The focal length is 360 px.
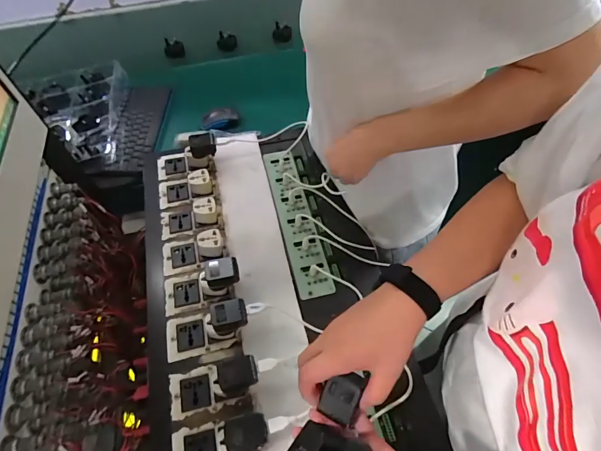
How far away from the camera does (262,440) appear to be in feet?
1.398

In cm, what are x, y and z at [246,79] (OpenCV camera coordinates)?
(-14.5, -39.0, 95.8)

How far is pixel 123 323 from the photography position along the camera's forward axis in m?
0.617

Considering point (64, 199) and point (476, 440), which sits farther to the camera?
point (64, 199)

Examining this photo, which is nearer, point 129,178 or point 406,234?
point 406,234

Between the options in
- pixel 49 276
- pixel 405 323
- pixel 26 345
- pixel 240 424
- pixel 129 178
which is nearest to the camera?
pixel 405 323

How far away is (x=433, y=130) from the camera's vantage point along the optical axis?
407 mm

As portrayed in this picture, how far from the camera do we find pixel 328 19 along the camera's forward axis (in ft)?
1.196

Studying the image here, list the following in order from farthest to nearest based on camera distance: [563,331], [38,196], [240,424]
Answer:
[38,196] → [240,424] → [563,331]

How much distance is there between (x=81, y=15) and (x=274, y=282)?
125.5 centimetres

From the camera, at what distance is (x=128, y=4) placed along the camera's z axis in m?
1.240

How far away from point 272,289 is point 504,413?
1.170 feet

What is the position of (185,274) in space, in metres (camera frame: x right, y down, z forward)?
(-0.191, 0.081, 0.595)

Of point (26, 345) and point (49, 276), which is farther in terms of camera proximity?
point (49, 276)

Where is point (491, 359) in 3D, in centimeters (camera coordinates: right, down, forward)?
(16.4, 11.5, 31.2)

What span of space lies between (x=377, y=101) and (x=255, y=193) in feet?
1.002

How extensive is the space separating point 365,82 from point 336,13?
8.9cm

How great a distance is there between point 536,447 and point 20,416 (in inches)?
21.40

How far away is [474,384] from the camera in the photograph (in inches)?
15.14

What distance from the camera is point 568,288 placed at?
232 millimetres

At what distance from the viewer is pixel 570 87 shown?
343 mm

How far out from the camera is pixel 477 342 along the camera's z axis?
334 mm

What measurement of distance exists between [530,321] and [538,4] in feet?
0.879
